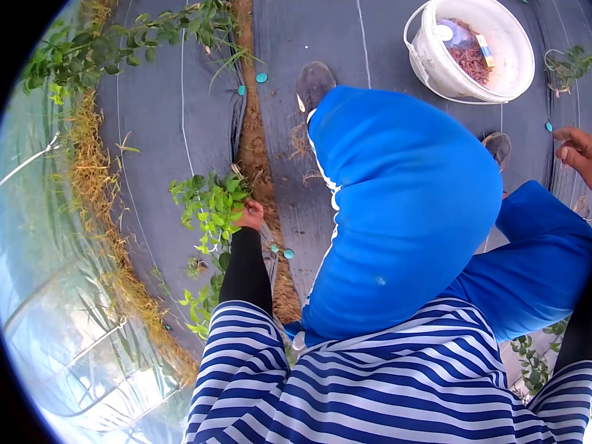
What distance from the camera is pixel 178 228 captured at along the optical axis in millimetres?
771

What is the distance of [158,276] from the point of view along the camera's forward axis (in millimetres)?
901

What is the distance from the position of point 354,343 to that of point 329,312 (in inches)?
2.09

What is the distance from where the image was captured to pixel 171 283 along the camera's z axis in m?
0.881

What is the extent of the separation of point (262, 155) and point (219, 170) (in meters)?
0.144

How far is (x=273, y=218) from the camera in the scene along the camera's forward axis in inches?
27.56

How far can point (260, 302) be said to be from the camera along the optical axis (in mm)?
381

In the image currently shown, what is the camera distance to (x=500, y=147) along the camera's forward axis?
1.270 ft

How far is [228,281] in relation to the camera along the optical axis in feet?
1.337

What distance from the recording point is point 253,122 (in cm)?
58.0

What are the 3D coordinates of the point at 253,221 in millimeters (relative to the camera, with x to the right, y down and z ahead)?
(-101, -2, 537)

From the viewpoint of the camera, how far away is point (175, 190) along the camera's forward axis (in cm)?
48.0

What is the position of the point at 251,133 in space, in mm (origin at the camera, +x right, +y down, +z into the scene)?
(-132, -247, 602)

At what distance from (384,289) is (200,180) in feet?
1.546

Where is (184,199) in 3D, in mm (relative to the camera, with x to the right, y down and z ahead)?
(-265, -53, 488)

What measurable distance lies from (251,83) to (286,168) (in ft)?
0.884
